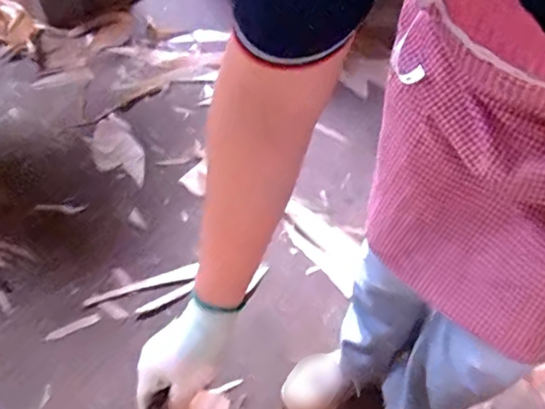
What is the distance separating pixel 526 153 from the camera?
532mm

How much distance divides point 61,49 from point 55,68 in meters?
0.109

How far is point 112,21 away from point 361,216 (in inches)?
47.33

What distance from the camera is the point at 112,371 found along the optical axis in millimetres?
1046

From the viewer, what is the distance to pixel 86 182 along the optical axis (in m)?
1.353

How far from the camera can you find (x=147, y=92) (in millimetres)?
1639

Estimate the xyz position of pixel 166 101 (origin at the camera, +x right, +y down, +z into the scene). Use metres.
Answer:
(-0.339, -0.328, 1.614)

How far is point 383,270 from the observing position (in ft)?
2.467

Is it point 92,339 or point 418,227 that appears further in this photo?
point 92,339

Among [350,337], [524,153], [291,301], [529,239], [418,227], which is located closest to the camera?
[524,153]

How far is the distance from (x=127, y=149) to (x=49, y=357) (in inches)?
24.85

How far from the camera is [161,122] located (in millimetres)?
1552

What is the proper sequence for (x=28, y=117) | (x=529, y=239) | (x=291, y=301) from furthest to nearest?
1. (x=28, y=117)
2. (x=291, y=301)
3. (x=529, y=239)

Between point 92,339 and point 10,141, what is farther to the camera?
point 10,141

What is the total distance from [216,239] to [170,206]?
0.920 m

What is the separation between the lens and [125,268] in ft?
3.934

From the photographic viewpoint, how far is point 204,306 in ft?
1.518

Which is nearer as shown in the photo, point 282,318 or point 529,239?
point 529,239

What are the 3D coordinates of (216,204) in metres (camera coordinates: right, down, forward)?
(-0.047, 0.000, 0.424)

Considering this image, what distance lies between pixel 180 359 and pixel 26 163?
3.628 feet

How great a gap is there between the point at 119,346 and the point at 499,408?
79.1 cm

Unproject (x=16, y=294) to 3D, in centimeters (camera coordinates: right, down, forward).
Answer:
(-58.8, 20.7, 115.0)

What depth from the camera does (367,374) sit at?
0.962 meters
